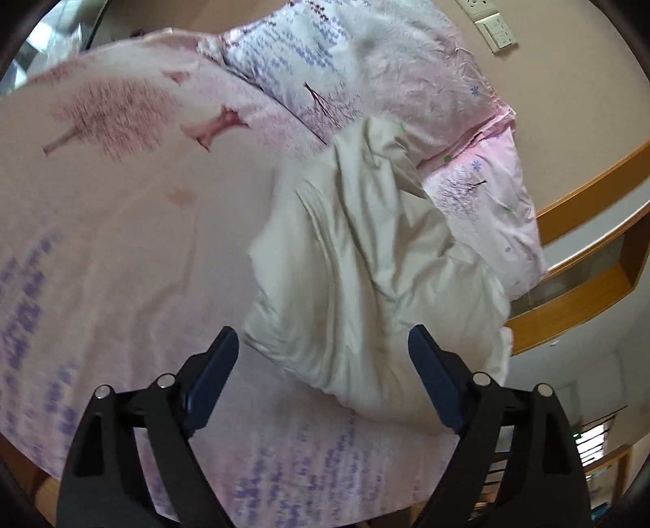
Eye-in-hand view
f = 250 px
What is the true 3D distance from point (x=343, y=407) to point (x=253, y=126)?
About 32.4 cm apart.
Which is closest to the camera between point (x=300, y=444) and point (x=416, y=98)?
I'd say point (x=300, y=444).
How much more remote from the camera is point (x=253, y=126) than point (x=343, y=407)?
It's 7.4 cm deeper.
Kindly provide the distance between point (x=287, y=394) and point (x=416, y=98).
Close to 47.0 cm.
Tell me if point (x=423, y=83) is farther away than point (x=287, y=394). Yes or no?
yes
What's the range from the camera to point (x=158, y=321)?
Roughly 11.5 cm.
